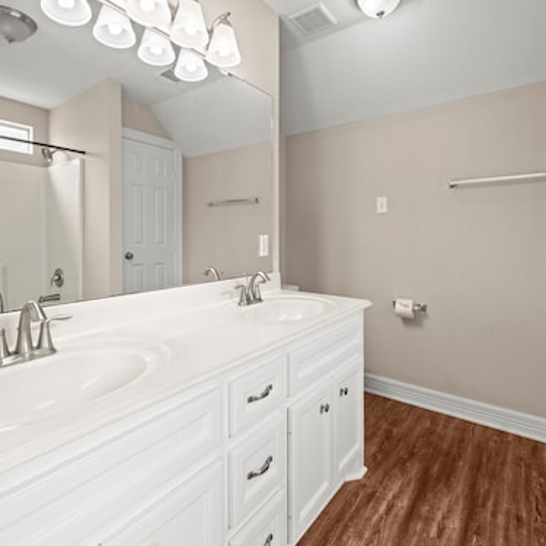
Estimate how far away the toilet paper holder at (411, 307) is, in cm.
246.3
